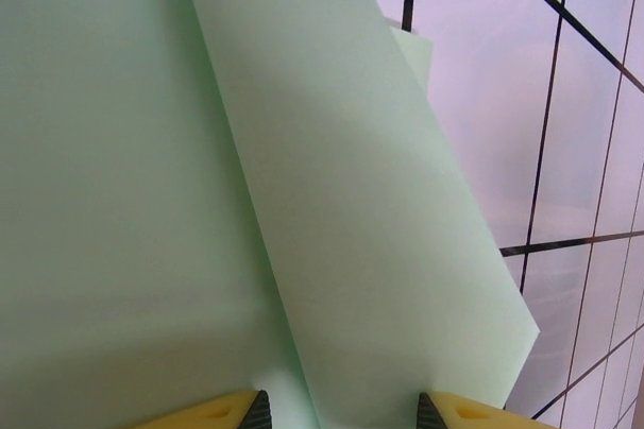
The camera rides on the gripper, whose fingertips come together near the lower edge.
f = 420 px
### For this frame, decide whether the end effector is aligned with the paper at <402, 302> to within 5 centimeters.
Yes.

